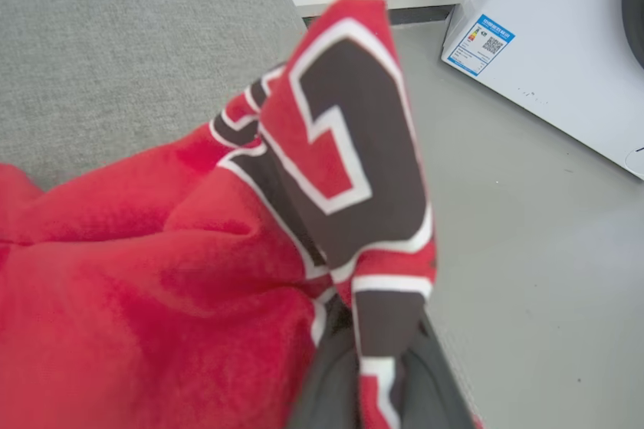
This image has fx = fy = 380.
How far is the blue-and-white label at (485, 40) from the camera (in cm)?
64.5
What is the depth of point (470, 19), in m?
0.640
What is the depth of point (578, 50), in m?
0.617
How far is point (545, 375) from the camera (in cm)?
61.1
